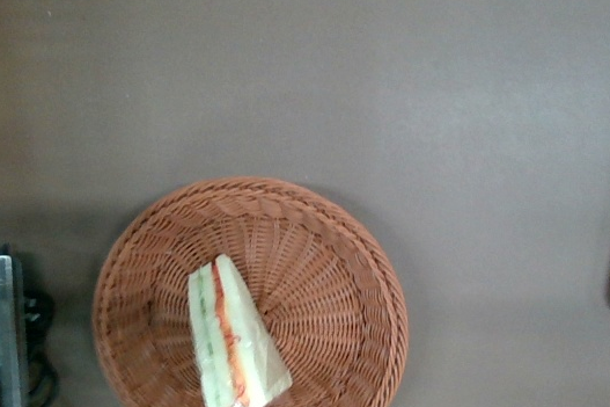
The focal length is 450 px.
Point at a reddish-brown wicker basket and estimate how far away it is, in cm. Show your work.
Location: (321, 280)
Edge pixels: (94, 325), (406, 325)
Span in the image = 406 - 94 = 312 px
Actual span ≈ 28.9 cm
Distance from the camera = focal length × actual span / span in the image = 450 × 28.9 / 312 = 41.7 cm
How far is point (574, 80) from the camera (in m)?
0.401
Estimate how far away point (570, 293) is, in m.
0.450
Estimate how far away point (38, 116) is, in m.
0.424
